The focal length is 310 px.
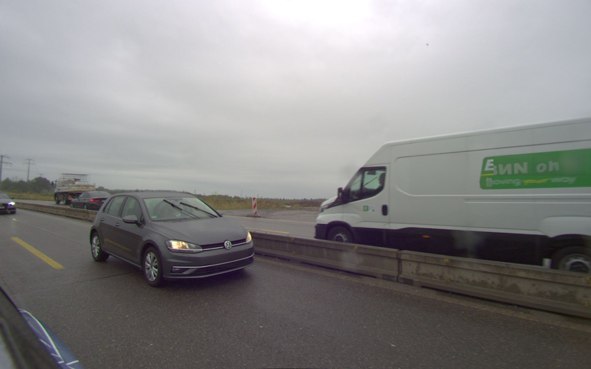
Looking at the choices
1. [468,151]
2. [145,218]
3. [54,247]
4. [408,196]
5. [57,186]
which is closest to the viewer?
[468,151]

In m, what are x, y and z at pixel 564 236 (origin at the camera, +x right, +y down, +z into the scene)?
(4.03, 0.76, 4.52)

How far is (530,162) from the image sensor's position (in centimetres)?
484

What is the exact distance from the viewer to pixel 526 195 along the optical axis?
16.0ft

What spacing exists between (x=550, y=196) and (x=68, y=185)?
4111cm

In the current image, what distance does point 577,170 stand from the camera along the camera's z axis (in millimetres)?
4498

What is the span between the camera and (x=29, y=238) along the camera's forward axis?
32.6ft

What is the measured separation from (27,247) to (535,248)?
1149 cm

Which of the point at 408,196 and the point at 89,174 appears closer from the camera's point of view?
the point at 408,196

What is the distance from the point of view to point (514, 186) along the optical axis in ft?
16.3

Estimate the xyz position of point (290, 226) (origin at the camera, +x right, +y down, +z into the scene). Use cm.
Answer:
(0, 184, 1358)

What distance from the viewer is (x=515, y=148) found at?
5.02 meters

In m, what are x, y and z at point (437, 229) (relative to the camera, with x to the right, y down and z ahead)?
(2.71, 0.82, 5.67)

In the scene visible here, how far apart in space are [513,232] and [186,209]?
6.23 m

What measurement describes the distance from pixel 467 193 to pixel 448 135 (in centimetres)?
110

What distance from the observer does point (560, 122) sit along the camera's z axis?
4.70 metres

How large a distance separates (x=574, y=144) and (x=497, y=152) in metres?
0.96

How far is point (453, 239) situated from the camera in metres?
5.44

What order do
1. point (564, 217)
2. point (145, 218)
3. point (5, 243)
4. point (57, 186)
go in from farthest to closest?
point (57, 186) > point (5, 243) > point (145, 218) > point (564, 217)

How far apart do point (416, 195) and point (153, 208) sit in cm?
579

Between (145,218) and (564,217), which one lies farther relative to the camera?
(145,218)

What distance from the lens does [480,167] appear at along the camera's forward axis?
17.4 ft

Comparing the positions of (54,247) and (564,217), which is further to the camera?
(54,247)
